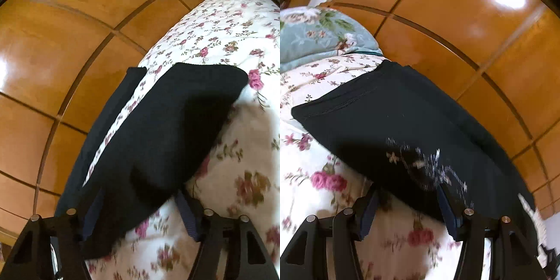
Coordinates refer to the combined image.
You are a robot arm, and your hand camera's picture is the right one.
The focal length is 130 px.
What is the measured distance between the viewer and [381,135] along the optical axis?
14.2 cm

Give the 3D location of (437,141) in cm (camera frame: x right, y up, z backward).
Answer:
(2.7, -0.2, -20.0)

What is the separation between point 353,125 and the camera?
5.00 inches

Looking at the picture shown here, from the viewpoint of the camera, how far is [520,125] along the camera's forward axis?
0.424 metres

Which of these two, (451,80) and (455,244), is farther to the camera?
(451,80)

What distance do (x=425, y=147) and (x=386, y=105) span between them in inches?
3.15

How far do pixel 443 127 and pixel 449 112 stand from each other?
6.2 centimetres

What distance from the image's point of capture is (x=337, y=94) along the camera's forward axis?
141 mm

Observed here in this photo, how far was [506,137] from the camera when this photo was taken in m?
0.471

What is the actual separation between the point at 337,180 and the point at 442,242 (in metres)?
0.122

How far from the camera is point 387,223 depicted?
93 millimetres

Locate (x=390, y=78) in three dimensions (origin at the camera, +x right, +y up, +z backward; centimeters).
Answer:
(-5.4, 11.9, -23.1)

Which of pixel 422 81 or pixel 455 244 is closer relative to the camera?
pixel 455 244

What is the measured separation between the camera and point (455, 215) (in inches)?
2.80

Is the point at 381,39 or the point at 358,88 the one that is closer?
the point at 358,88

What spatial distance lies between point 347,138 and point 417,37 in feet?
1.424

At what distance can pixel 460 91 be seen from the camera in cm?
43.6

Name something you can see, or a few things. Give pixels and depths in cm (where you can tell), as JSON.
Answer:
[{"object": "pale blue floral pillow", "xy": [293, 36]}, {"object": "glossy orange wooden panelling", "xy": [497, 65], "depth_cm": 34.2}]
